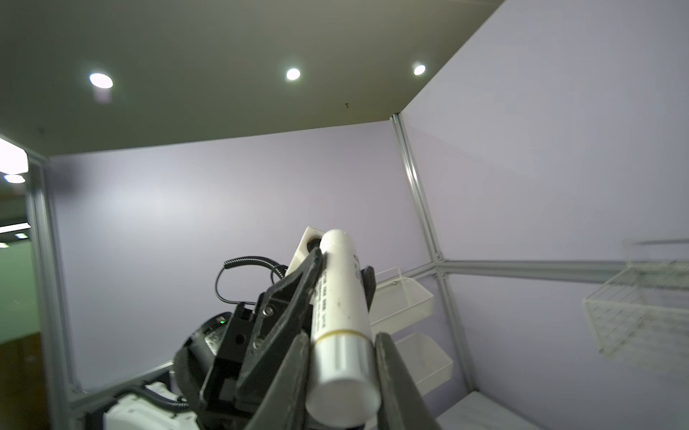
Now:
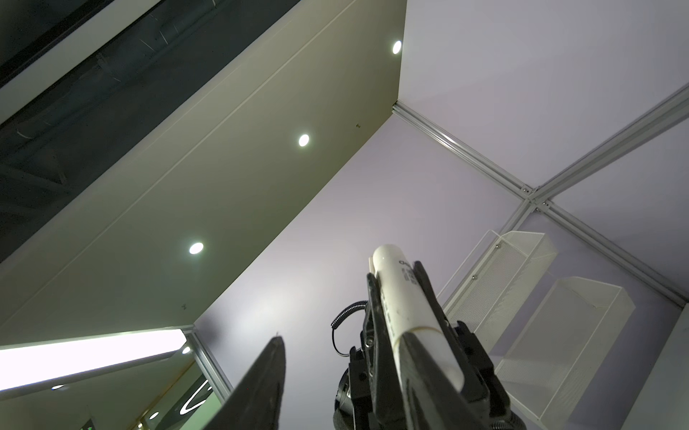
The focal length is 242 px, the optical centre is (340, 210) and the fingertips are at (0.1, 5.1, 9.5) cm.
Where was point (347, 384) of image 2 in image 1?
[213, 331]
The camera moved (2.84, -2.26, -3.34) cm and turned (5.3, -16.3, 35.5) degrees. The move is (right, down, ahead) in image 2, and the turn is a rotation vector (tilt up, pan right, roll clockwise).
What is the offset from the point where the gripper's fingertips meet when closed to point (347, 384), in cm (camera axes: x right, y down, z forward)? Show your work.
Match in image 1: (213, 331)
Lens distortion: small, but non-square pixels can throw off triangulation
Depth by eye ≈ 25.4 cm
Right of the camera ≈ 0.7 cm
Down from the camera ≈ 17.1 cm
Offset = (right, down, depth) - fingertips = (0.7, 17.1, 25.4) - (0.1, 5.1, 9.5) = (0.6, 12.0, 15.9) cm
Would closing now pinch that exact spot? no
